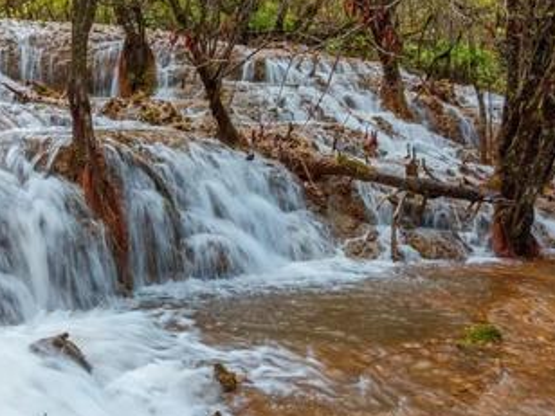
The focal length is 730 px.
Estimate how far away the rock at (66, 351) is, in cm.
413.7
